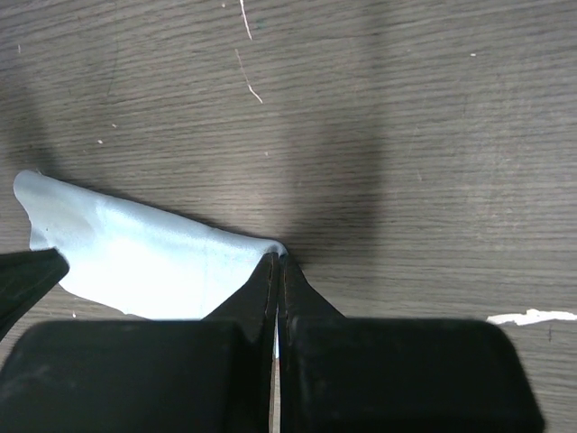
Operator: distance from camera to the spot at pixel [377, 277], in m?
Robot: approx. 0.142 m
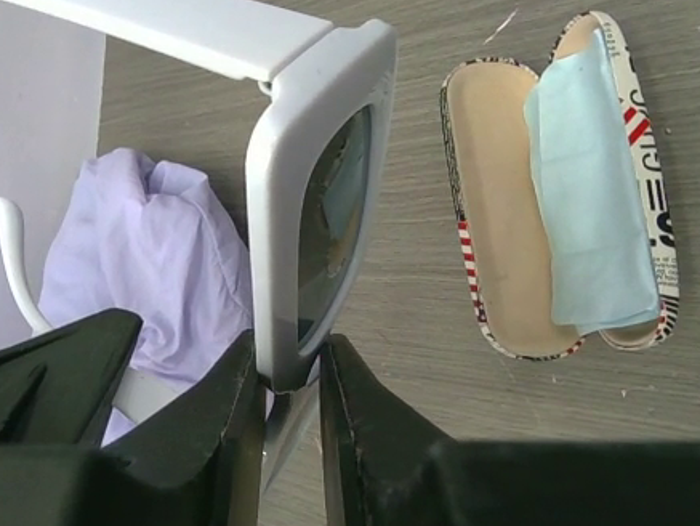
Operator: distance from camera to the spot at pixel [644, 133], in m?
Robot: approx. 0.281 m
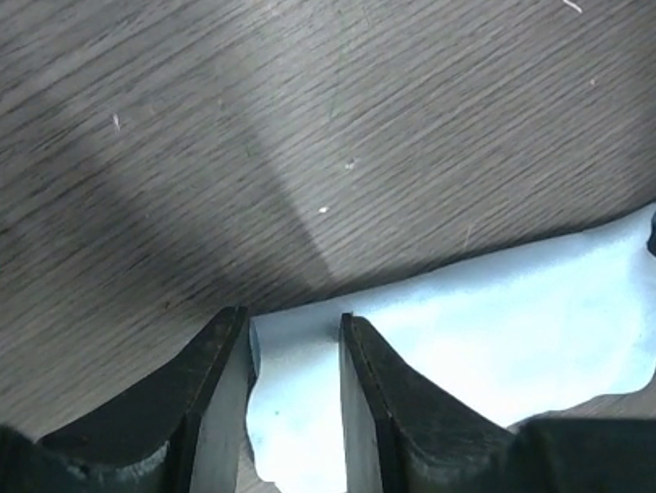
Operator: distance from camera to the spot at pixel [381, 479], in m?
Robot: approx. 0.074 m
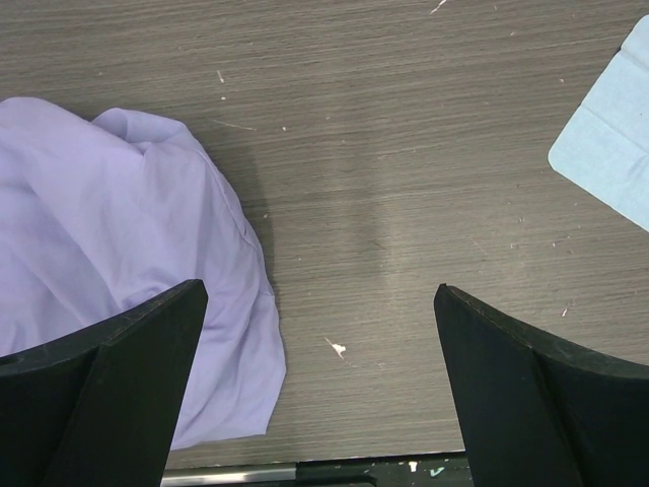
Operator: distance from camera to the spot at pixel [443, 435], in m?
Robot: approx. 0.340 m
